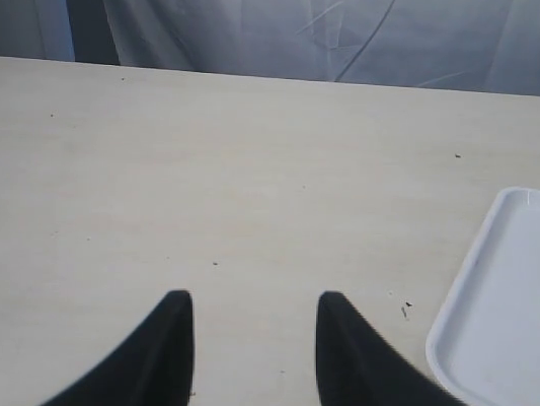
To reach the tray at (466, 318), the hand has to go right.
The axial distance from the jaws to the tray at (466, 318) is 17.0 centimetres.
